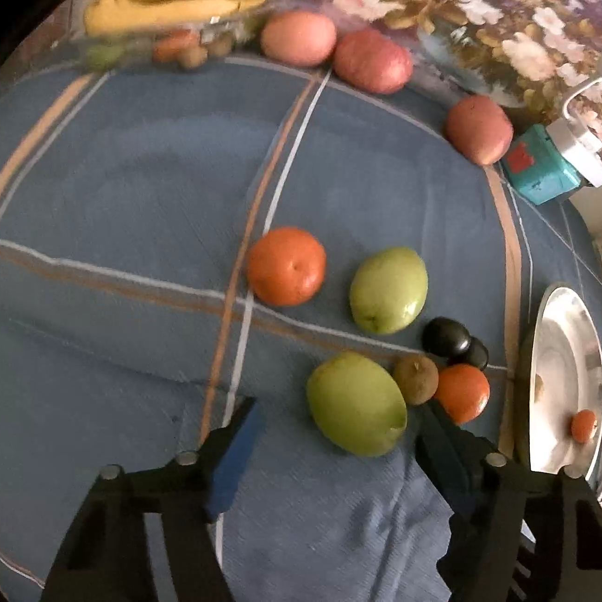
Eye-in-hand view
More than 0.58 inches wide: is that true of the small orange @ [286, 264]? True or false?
True.
